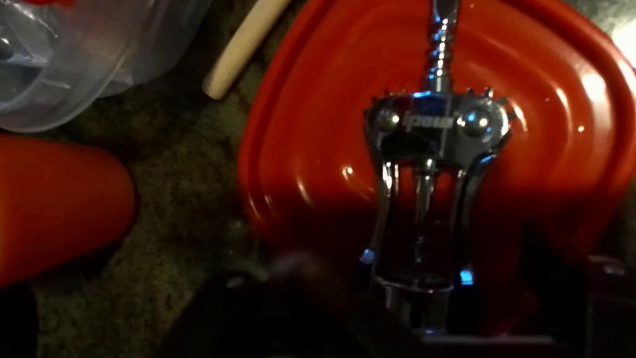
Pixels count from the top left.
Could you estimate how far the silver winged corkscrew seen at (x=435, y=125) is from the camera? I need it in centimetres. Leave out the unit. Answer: 17.7
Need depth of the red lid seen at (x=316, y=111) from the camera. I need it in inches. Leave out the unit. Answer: 8.4
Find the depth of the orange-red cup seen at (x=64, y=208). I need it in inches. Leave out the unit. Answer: 8.8
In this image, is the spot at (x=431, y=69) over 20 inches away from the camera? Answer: nope
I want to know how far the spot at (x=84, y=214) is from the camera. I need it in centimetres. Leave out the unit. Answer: 23.7
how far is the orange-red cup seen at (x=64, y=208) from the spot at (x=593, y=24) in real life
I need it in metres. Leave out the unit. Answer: 0.243
